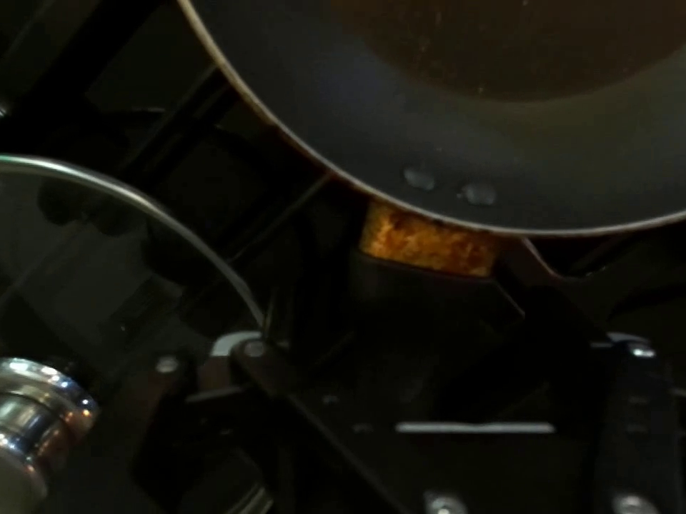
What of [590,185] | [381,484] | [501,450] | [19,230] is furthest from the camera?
[19,230]

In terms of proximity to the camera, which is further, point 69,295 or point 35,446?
point 69,295

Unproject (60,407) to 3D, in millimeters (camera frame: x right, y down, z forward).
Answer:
(-97, 52, 174)

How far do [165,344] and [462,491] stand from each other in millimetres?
153

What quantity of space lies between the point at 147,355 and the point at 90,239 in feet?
0.166

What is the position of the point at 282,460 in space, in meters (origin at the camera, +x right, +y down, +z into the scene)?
(-0.012, 0.041, 0.105)

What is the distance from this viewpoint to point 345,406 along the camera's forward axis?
0.094m

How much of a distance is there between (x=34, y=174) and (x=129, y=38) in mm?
76

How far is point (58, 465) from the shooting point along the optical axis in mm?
165

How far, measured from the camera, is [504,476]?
0.088m

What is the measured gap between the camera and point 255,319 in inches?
7.17

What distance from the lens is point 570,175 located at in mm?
148

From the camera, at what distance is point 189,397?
0.102 m

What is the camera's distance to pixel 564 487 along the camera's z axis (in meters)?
0.086

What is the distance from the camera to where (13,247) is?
0.613 feet

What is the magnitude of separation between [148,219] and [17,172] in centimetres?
4.5

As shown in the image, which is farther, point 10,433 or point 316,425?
point 10,433

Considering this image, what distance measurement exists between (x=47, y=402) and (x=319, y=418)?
0.130m

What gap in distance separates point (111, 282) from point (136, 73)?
9.2 centimetres

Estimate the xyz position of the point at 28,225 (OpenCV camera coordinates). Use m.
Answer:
(-0.114, -0.012, 0.183)

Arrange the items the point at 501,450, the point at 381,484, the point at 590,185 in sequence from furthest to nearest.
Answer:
the point at 590,185 > the point at 501,450 > the point at 381,484

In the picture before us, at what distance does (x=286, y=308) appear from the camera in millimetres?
141

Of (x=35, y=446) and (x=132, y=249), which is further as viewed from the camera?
(x=132, y=249)
